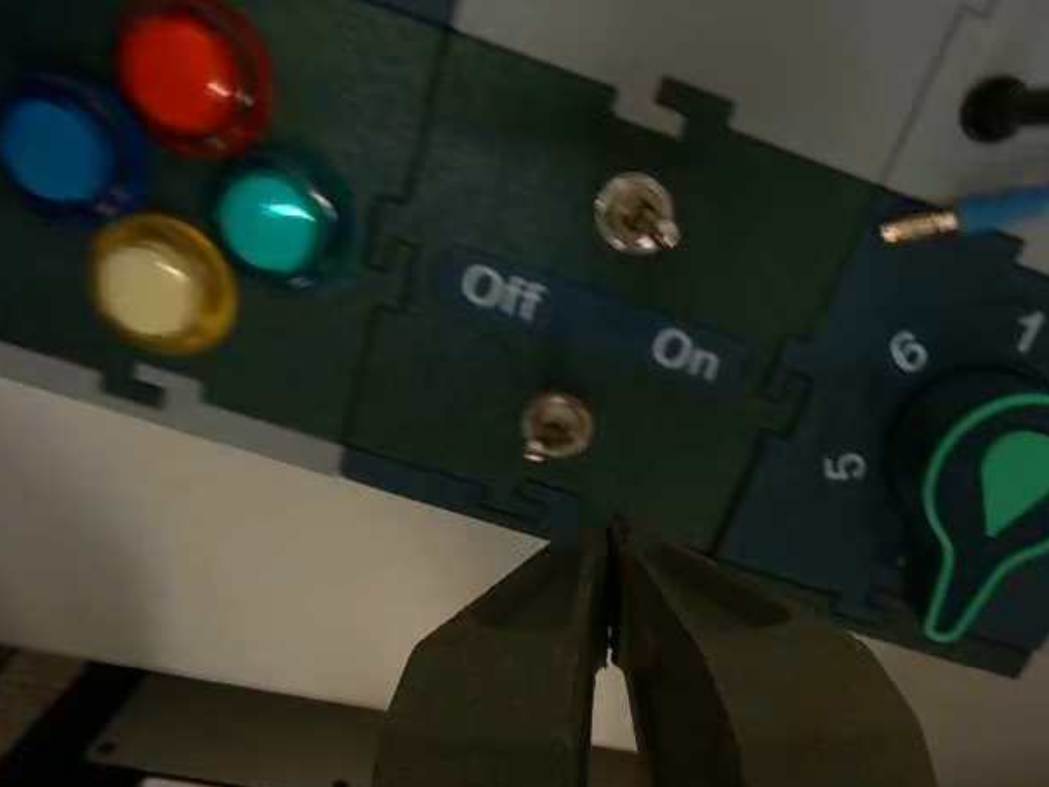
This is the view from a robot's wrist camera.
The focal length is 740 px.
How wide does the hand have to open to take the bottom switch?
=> The bottom switch: about 2 cm.
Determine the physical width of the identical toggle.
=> 2 cm wide.
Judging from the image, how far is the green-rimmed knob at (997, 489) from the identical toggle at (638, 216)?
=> About 10 cm apart.
